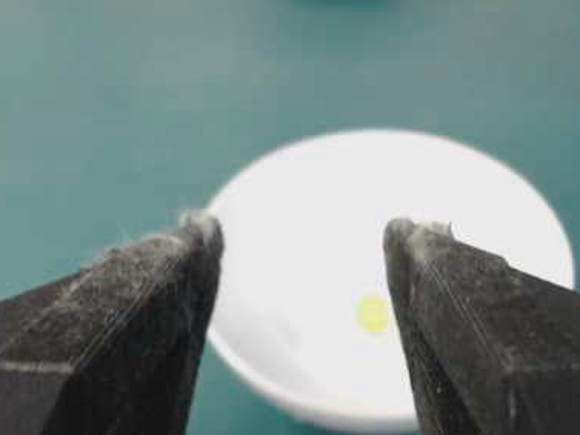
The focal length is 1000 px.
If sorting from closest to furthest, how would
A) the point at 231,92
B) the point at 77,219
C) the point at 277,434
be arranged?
the point at 277,434 < the point at 77,219 < the point at 231,92

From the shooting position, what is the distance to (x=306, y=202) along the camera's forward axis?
18.24 inches

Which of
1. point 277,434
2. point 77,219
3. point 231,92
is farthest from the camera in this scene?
point 231,92

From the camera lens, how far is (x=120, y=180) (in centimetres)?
53.8

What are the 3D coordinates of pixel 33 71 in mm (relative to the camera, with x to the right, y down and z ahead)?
(-156, -89, 612)

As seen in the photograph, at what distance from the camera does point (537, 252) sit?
420mm

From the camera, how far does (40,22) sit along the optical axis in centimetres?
65.1

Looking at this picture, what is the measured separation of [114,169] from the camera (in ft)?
1.787

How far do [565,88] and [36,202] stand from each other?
0.309m

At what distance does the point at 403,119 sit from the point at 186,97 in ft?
0.420

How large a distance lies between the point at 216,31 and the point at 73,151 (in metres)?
0.137

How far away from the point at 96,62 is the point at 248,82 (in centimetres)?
9.7

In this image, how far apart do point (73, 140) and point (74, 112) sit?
0.026m

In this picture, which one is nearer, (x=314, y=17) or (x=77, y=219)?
(x=77, y=219)

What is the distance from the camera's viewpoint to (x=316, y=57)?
0.615 meters

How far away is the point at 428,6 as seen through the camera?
652mm

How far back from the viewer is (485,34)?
628mm

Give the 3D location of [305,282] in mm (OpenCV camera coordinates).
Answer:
(7, 30, 459)

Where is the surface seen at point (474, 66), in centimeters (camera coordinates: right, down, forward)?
(11.2, -9.2, 60.4)

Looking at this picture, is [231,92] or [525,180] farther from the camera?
[231,92]

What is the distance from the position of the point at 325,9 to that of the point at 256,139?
5.43 inches

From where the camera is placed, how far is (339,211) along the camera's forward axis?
46.9 centimetres
